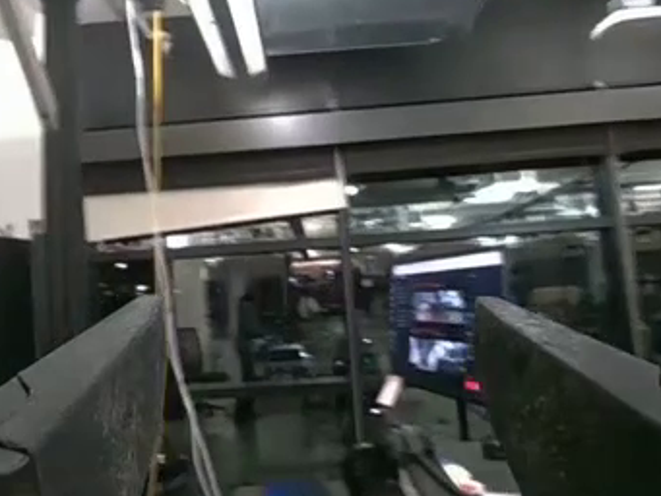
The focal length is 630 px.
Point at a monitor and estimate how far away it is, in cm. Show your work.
Pixel: (440, 285)
Edges: (447, 256), (447, 396)
Size in the image = 396 - 256 = 140 px
True size ~ 30.8 cm
Depth = focal length * true size / size in the image = 630 * 30.8 / 140 = 138.6 cm
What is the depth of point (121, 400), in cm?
8.0
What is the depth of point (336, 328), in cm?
363.1
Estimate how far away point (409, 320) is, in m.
1.588
